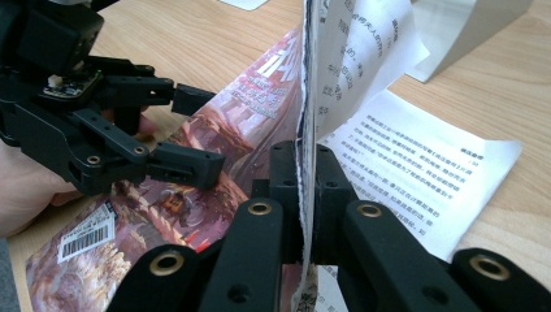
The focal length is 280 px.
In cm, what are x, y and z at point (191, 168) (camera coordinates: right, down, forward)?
(-4.7, 0.7, 16.0)

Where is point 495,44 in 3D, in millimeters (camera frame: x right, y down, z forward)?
(186, -94, 237)

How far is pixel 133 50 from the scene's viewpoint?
342mm

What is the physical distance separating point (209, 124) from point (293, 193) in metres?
0.137

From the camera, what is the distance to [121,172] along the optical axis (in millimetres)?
147

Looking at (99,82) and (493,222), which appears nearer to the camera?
(493,222)

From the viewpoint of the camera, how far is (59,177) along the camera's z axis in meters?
0.178

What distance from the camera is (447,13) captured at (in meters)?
0.270

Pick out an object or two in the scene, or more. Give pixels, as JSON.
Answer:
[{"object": "cover", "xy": [215, 150]}]

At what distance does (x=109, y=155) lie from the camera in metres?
0.148

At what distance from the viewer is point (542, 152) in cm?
17.5

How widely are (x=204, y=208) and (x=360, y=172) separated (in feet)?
0.341

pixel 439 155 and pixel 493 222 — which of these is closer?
pixel 493 222

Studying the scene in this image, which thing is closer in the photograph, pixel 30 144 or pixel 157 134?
pixel 30 144

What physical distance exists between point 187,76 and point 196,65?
1.7cm

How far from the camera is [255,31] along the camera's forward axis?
1.032 feet

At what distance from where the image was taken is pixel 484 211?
0.527ft

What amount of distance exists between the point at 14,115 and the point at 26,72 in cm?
2.5
